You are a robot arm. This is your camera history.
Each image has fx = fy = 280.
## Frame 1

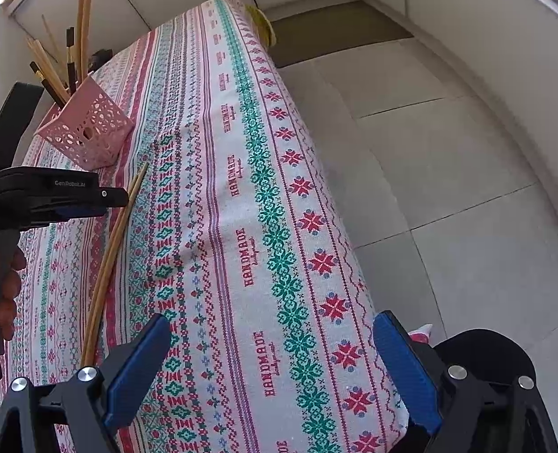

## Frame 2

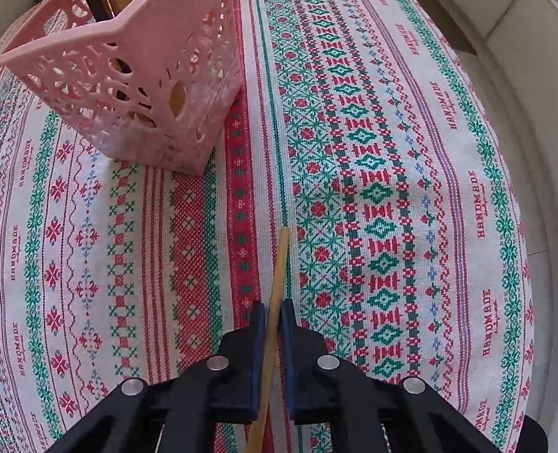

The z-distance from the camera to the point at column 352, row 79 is 0.141 m.
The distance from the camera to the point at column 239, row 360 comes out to 0.079 m.
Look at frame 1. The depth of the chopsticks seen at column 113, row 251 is 0.218 m.
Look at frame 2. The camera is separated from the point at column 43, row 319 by 0.112 m.
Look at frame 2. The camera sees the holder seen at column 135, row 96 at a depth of 0.068 m.
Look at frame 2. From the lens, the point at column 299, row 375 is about 0.073 m away.
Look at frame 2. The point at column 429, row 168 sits 0.126 m from the camera.
